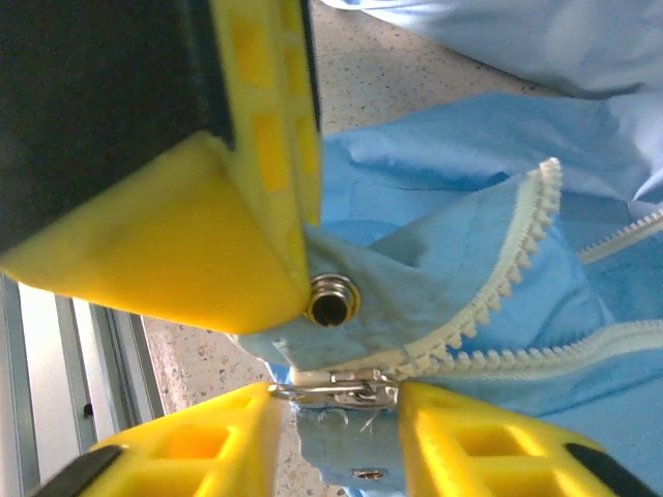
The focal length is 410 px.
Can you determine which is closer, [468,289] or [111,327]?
[468,289]

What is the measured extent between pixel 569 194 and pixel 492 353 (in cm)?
19.5

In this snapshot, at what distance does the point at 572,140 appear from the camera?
0.773 ft

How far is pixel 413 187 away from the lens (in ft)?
0.777

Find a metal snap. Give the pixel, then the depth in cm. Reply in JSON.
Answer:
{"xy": [332, 300], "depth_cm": 6.9}

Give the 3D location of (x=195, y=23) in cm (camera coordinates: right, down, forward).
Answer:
(-1.3, -2.1, 3.7)

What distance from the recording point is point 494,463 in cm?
5.8

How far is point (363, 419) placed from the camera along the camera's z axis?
9.0 cm

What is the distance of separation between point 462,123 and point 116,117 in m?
0.237

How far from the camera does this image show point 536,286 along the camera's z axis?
0.099 m

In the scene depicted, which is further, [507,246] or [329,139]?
[329,139]

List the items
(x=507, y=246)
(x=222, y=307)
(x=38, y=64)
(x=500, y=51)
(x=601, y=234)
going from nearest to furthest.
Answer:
(x=38, y=64) → (x=222, y=307) → (x=507, y=246) → (x=601, y=234) → (x=500, y=51)

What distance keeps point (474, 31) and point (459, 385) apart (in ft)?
0.926

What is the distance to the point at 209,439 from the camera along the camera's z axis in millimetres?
72

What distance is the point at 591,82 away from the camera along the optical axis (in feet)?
0.865

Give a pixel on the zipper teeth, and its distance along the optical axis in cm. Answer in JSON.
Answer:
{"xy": [497, 300], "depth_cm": 8.0}

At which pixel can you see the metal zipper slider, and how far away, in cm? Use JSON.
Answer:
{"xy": [342, 390], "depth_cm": 8.4}

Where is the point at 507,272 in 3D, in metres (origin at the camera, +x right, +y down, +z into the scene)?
(0.035, 0.004, 0.081)

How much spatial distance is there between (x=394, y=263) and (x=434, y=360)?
24 millimetres

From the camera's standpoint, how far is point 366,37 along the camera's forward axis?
319mm
